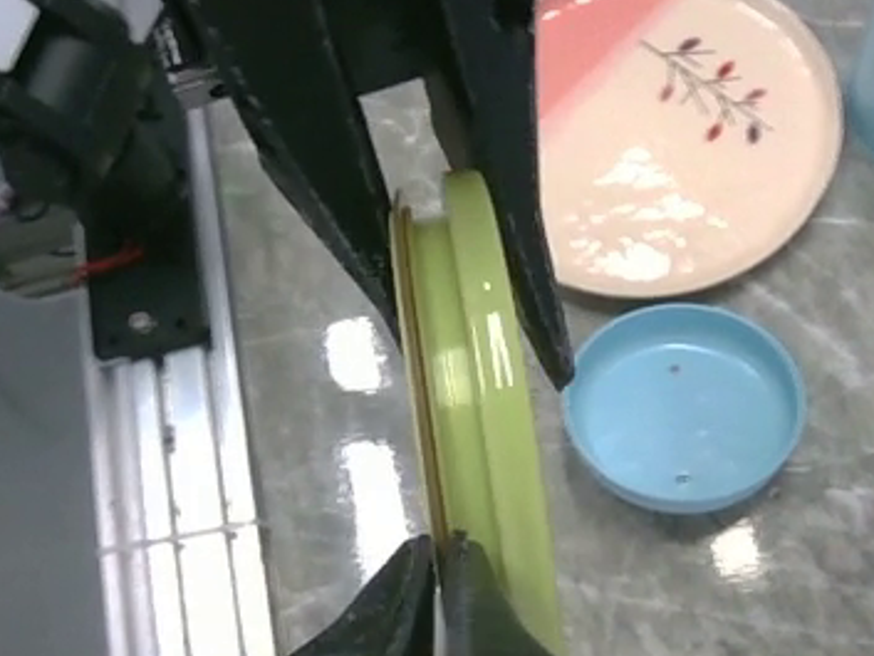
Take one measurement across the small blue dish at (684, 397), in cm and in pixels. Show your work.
Actual size: about 11.3 cm
Opposite edges: (565, 409), (803, 409)
Size in the image = 803 - 565 = 238 px
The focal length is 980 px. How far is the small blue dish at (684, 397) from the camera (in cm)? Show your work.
Distance = focal length * actual size / size in the image = 980 * 11.3 / 238 = 46.5 cm
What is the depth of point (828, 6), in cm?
54.7
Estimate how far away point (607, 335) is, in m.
0.488
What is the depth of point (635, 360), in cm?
49.8
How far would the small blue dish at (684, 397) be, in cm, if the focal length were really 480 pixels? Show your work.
Distance = focal length * actual size / size in the image = 480 * 11.3 / 238 = 22.8 cm
